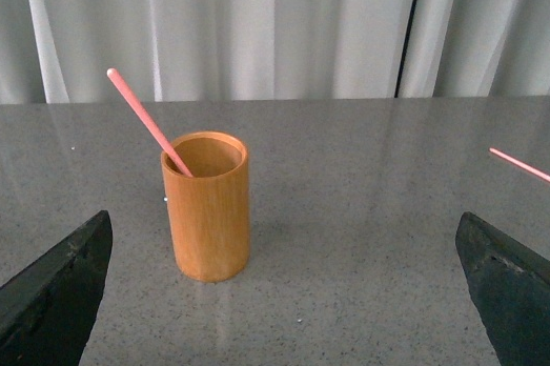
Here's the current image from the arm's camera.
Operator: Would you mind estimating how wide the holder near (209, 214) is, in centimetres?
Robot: Roughly 7.4 cm.
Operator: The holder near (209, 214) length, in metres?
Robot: About 0.145 m, I think.
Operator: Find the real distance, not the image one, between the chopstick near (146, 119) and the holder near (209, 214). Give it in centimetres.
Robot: Straight line: 9.7 cm.
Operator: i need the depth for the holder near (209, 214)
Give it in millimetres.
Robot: The holder near (209, 214) sits about 361 mm away.
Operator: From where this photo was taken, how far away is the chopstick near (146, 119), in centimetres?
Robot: Its depth is about 35.6 cm.
